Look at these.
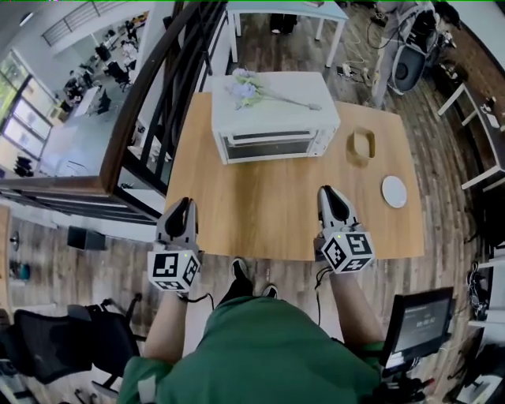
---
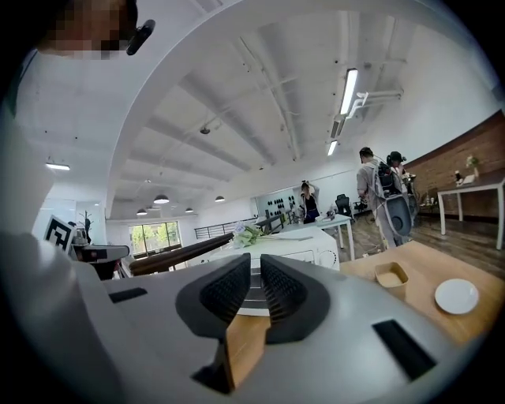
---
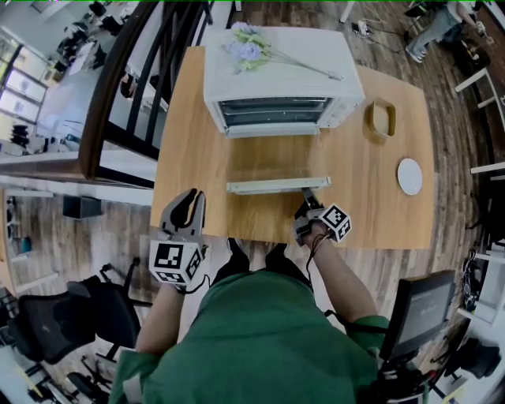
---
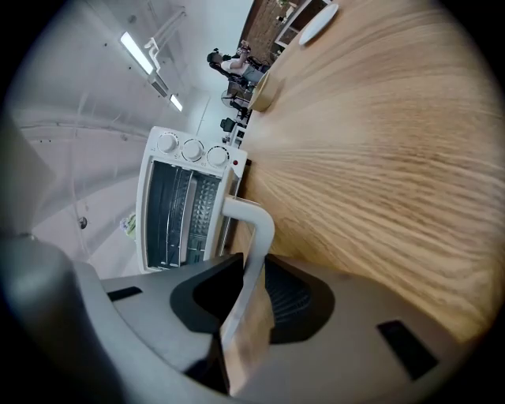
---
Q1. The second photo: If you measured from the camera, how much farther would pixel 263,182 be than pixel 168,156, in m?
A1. 2.79 metres

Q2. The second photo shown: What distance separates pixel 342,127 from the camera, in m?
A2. 2.52 metres

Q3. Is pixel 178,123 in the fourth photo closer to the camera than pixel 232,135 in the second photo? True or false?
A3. false

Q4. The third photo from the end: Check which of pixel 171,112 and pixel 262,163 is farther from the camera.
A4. pixel 262,163

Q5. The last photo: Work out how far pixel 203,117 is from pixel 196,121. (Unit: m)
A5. 0.40 metres

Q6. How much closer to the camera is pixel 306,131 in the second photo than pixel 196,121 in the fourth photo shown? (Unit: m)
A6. 1.02 metres

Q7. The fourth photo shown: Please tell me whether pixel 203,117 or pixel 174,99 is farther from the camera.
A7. pixel 203,117

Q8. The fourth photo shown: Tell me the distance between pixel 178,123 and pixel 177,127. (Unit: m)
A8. 0.19 metres

